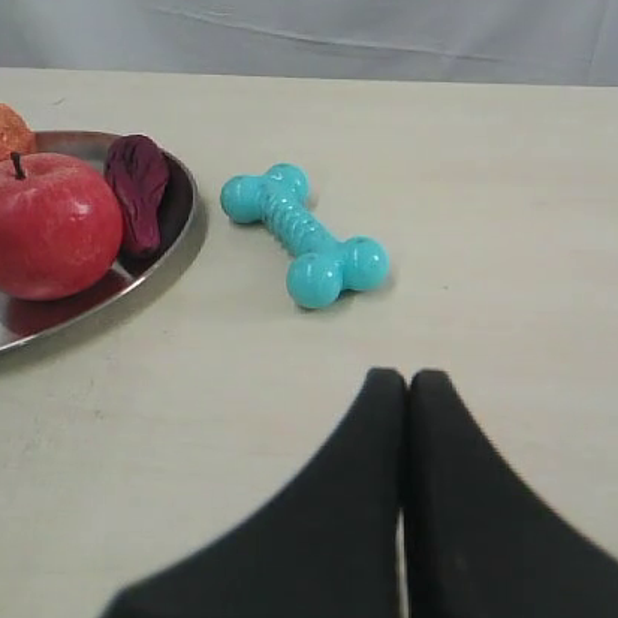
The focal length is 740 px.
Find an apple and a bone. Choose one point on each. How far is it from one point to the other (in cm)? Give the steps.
Apple: at (38, 219), depth ≈ 37.6 cm
Bone: at (326, 267), depth ≈ 39.8 cm
Gap in the image plane ≈ 14.6 cm
Depth gap = 39.8 - 37.6 = 2.2 cm
Straight-line distance = √(gap in the image plane² + depth gap²) = √(14.6² + 2.2²) = 14.8 cm
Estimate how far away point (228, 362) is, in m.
0.378
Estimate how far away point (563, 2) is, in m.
0.949
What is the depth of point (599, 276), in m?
0.430
